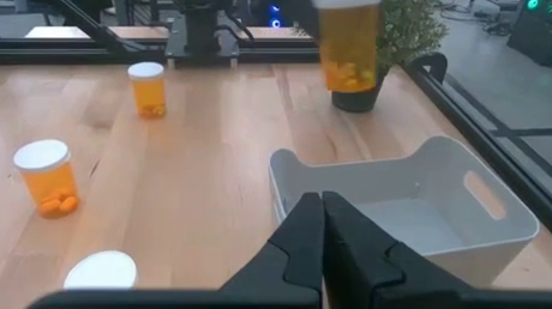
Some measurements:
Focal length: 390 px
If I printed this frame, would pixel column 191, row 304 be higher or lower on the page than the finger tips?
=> lower
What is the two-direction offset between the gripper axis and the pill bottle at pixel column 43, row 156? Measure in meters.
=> left by 0.226; down by 0.069
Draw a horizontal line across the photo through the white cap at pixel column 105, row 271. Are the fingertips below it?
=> no
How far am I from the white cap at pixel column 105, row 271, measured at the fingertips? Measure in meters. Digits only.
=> 0.204
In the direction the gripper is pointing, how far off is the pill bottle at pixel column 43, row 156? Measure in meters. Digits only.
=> 0.236
